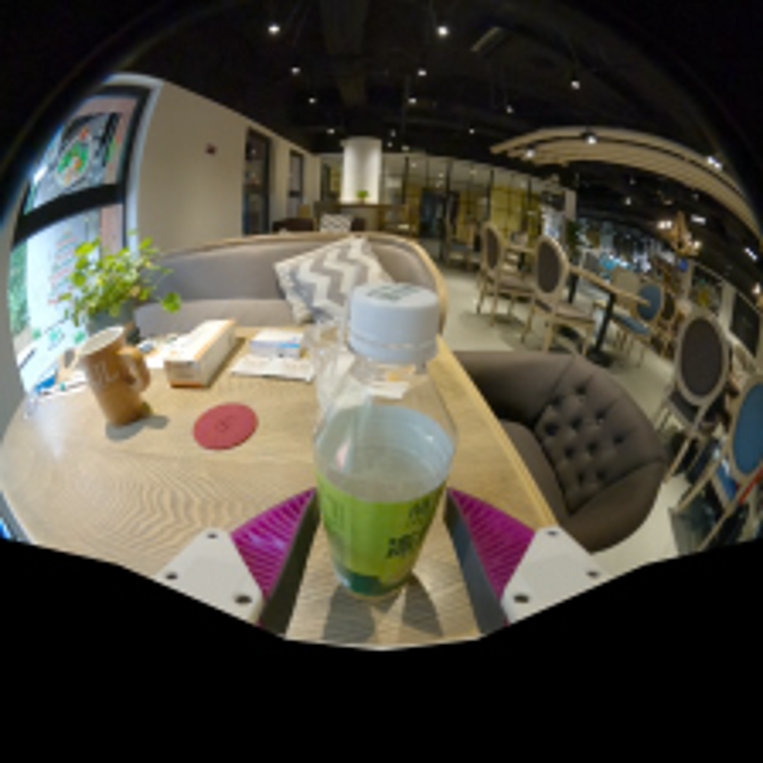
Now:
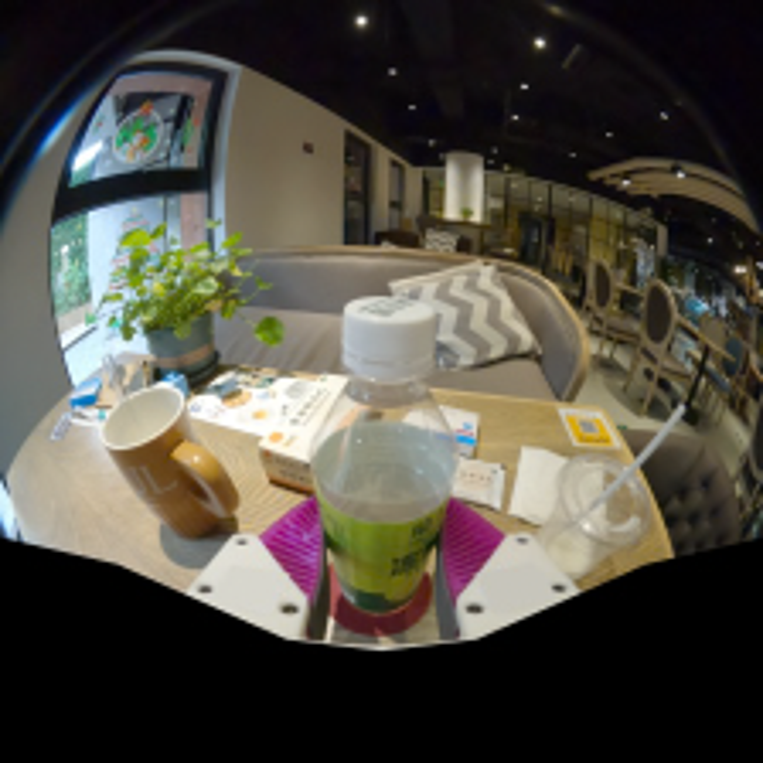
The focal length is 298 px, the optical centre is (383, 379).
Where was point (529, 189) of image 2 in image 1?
[427, 166]
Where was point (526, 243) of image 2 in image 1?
[429, 219]
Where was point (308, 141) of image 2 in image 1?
[211, 143]
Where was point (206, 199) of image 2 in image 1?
[121, 210]
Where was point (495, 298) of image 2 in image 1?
[364, 264]
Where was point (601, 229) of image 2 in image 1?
[502, 199]
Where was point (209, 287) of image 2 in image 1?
[132, 276]
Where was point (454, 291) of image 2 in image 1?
[327, 263]
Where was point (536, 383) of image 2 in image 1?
hidden
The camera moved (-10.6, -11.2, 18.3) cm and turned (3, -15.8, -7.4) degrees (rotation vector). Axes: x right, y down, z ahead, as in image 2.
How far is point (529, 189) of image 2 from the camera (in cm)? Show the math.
Match in image 1: (427, 166)
Lens distortion: too large to triangulate
Depth by eye ≈ 433.6 cm
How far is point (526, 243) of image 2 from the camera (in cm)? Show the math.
Match in image 1: (429, 219)
Lens distortion: too large to triangulate
Depth by eye ≈ 488.2 cm
